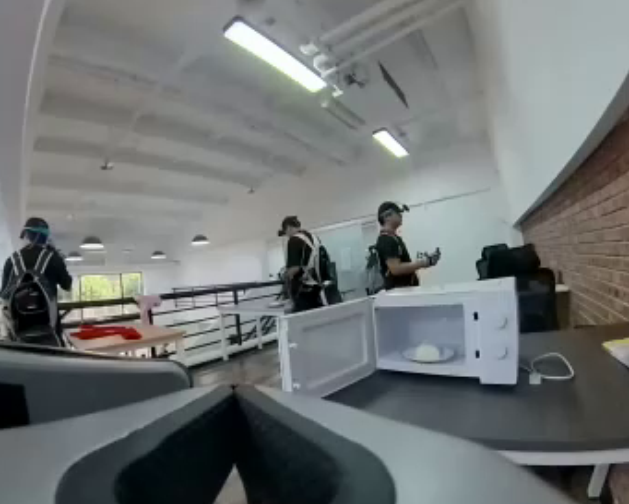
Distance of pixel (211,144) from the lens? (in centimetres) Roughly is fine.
422 centimetres
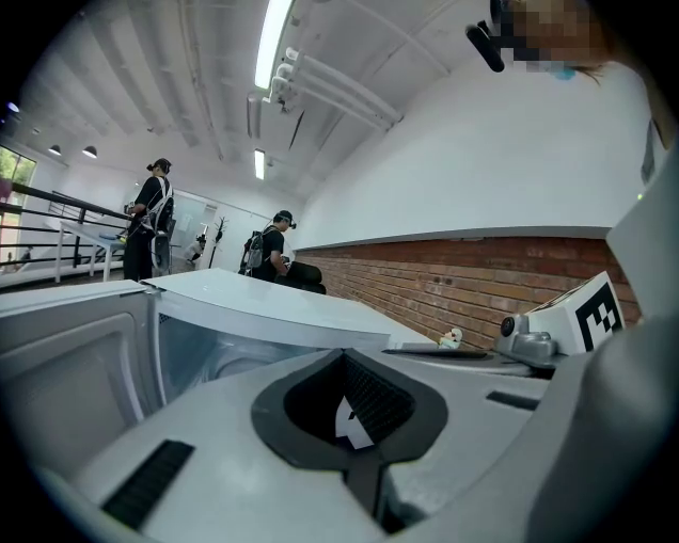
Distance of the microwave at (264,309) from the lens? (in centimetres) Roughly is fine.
20 centimetres
